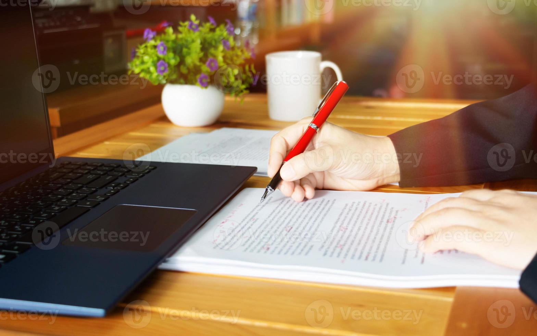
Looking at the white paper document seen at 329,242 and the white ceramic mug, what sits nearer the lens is the white paper document.
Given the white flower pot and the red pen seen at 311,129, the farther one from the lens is the white flower pot.
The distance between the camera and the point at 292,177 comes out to 70cm.
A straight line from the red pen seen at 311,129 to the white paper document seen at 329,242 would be 17cm long.
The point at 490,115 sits 78cm from the camera.
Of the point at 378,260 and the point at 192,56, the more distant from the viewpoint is the point at 192,56.
